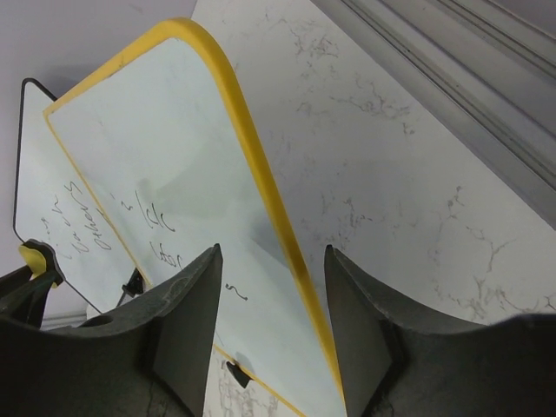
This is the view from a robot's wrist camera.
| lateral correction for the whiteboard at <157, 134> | left by 2.3 in |
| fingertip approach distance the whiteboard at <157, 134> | 2.4 in |
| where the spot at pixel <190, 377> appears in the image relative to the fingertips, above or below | below |
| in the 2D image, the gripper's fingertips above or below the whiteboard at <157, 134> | below |
